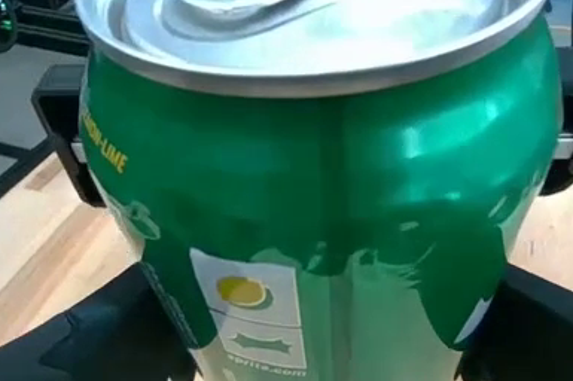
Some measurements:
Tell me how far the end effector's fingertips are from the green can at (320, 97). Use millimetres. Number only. 63
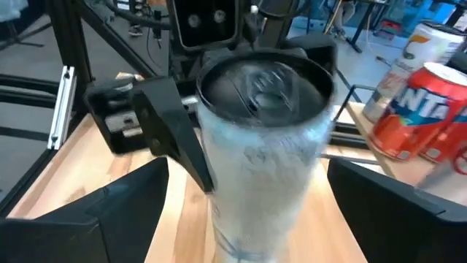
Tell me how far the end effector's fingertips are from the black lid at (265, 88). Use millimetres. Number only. 37
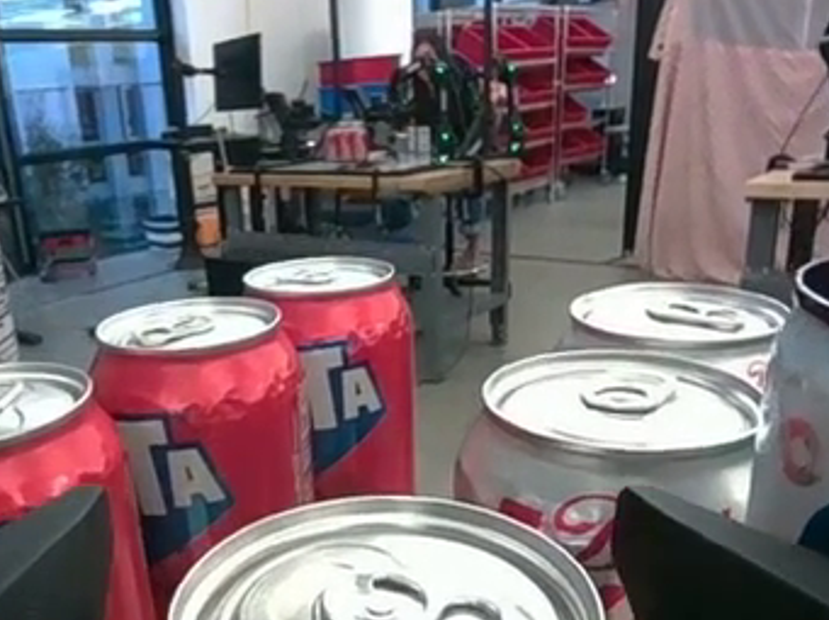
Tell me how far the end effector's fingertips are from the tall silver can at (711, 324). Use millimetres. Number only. 128
